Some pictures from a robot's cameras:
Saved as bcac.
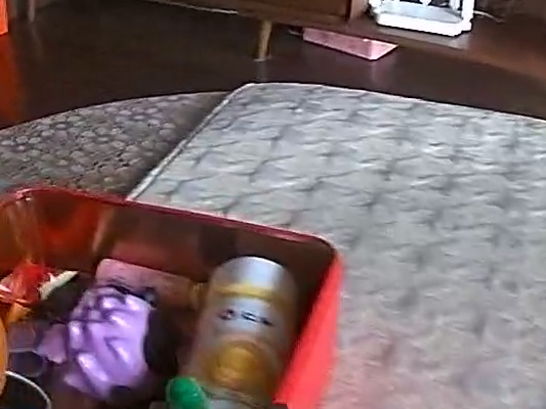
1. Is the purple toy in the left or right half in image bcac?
Left.
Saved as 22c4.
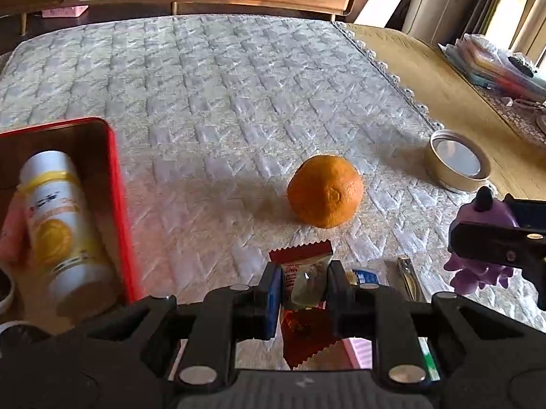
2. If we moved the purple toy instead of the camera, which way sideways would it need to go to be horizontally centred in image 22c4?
Left.
